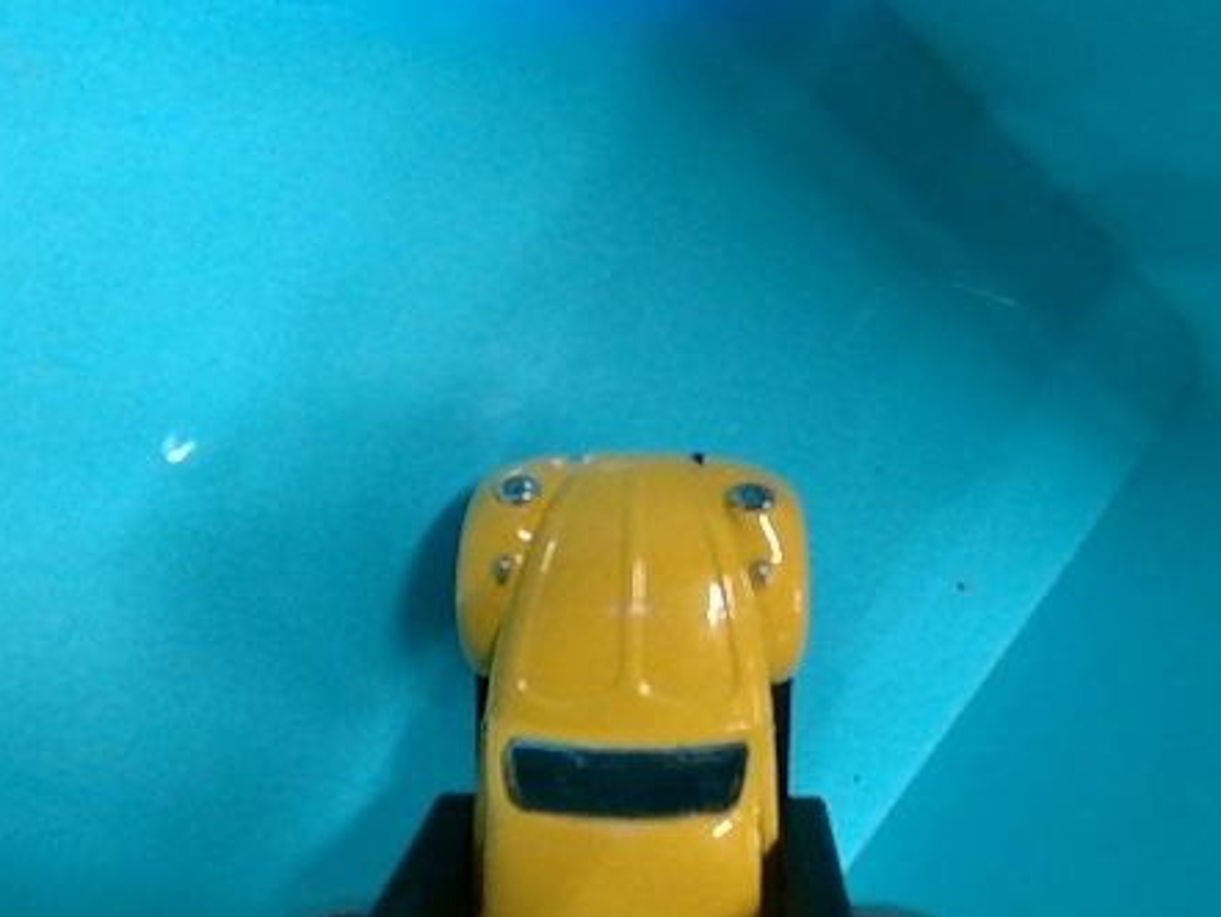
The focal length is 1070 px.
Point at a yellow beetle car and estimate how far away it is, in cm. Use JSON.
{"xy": [628, 769], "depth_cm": 13.3}
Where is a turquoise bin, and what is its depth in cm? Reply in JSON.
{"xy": [147, 216], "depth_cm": 14.2}
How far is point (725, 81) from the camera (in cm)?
16.7
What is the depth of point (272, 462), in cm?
15.9
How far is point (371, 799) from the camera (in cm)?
18.3
